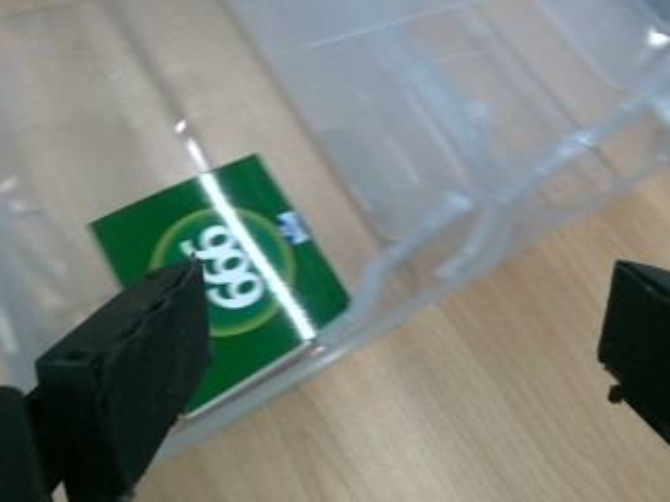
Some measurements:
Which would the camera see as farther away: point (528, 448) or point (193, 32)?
point (193, 32)
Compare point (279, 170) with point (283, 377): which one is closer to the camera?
point (283, 377)
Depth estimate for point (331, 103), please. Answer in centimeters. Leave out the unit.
34.1
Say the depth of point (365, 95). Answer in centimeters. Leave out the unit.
34.9
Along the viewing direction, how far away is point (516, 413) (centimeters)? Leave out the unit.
26.2
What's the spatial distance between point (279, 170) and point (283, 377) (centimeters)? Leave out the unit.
13.7
